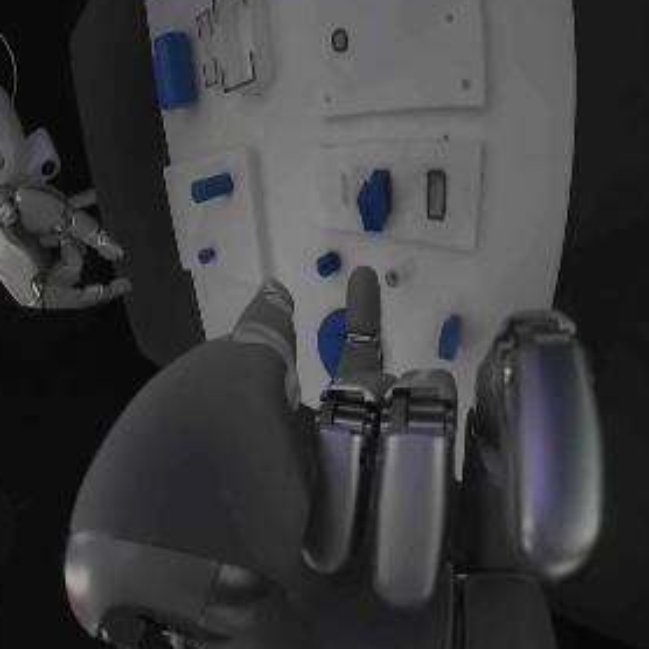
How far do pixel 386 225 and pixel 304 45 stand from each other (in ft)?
0.395

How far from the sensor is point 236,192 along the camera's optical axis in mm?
263

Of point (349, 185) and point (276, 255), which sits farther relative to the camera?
point (276, 255)

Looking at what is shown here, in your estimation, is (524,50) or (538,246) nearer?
(524,50)

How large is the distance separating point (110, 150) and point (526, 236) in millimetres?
572

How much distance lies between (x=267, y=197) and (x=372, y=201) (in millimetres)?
116

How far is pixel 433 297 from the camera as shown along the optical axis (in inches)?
8.21

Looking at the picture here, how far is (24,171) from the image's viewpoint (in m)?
0.219

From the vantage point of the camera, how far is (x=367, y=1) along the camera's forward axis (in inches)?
6.03

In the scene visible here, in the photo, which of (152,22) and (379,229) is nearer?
(379,229)

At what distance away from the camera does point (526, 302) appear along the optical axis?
0.559 ft

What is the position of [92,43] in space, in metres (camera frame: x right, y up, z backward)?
(-0.375, 0.390, -0.357)

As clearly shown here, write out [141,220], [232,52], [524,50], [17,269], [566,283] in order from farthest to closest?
[141,220], [17,269], [232,52], [566,283], [524,50]

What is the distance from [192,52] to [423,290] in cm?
27.4

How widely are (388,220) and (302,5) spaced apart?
140 millimetres

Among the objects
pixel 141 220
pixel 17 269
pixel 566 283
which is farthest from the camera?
pixel 141 220

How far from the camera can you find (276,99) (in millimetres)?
223

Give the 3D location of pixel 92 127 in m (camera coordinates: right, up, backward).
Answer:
(-0.421, 0.303, -0.440)

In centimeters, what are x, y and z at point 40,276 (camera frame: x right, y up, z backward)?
(-32.0, 4.9, -26.4)

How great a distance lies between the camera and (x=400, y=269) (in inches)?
8.27

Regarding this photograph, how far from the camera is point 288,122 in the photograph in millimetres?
225

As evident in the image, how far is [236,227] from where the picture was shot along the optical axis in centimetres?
27.8

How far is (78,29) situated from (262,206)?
21.48 inches
